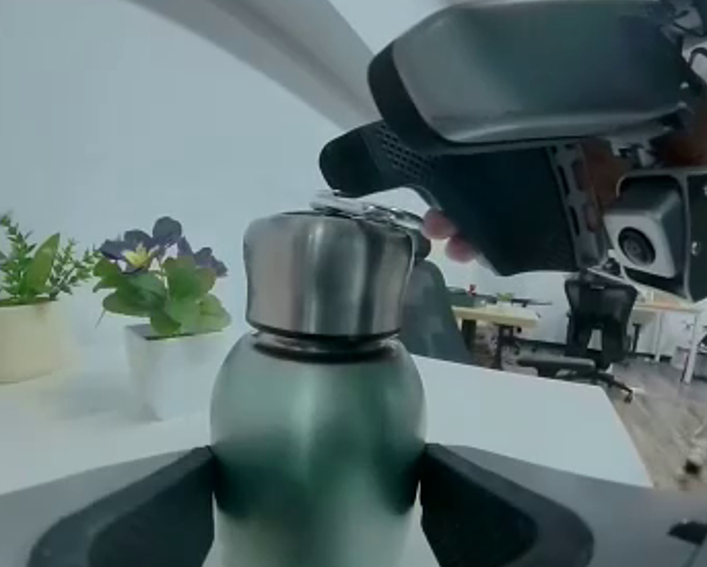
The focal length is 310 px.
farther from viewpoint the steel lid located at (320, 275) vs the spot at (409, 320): The spot at (409, 320)
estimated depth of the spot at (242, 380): 2.8 inches
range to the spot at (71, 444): 5.6 inches
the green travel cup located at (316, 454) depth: 2.5 inches
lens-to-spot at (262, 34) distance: 23.6 inches
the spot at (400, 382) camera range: 3.0 inches
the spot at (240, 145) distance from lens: 23.1 inches
